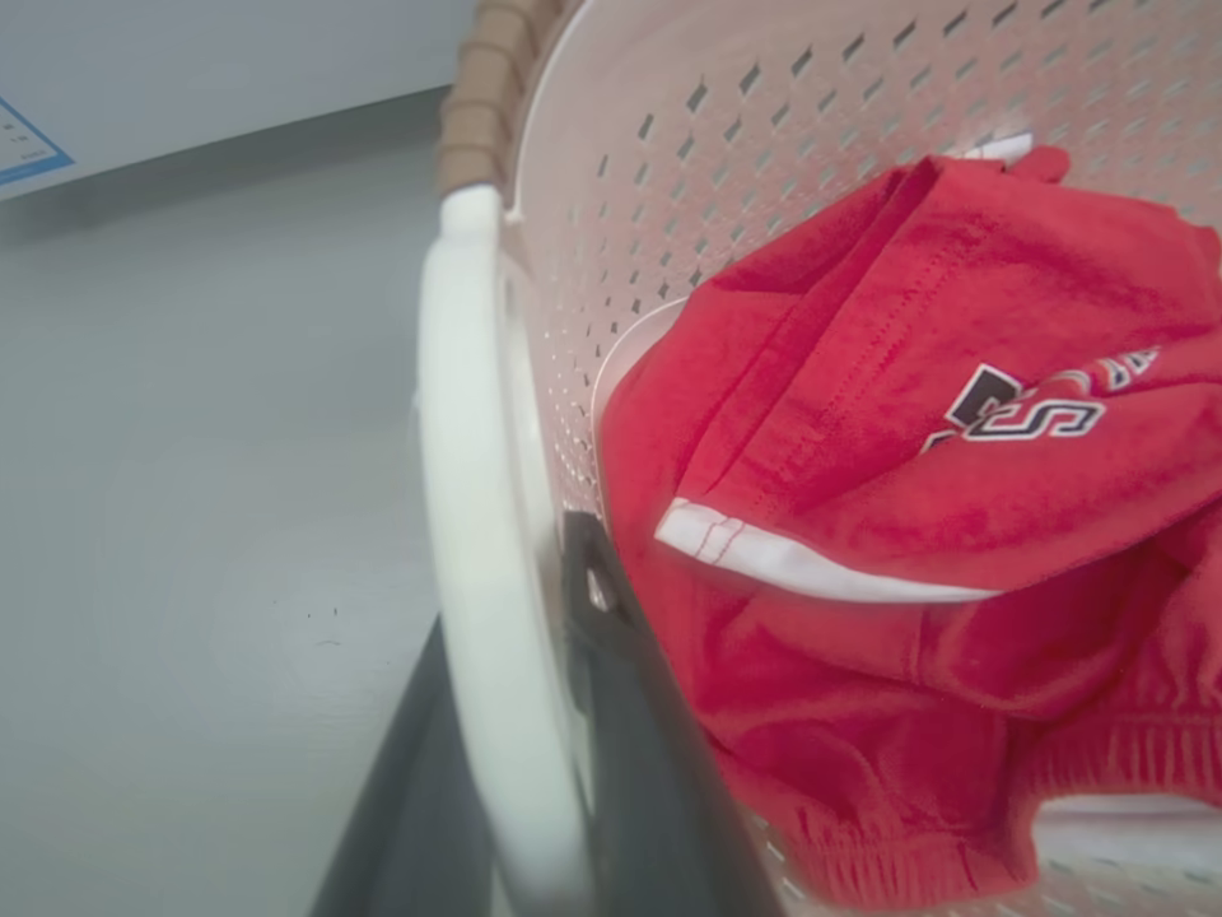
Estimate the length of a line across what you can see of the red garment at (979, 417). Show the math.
Actual span ≈ 18.0 cm
Edges: (949, 161), (1035, 874)
Span in pixels = √((1035 - 949)² + (874 - 161)²) = 718 px
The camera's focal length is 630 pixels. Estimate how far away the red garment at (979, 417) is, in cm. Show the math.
Distance from the camera = focal length × actual span / span in pixels = 630 × 18.0 / 718 = 15.8 cm
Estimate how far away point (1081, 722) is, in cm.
13.9
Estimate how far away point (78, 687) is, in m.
0.226
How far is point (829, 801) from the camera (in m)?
0.165
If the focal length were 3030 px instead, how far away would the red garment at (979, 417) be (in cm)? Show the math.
Distance from the camera = focal length × actual span / span in pixels = 3030 × 18.0 / 718 = 76.0 cm
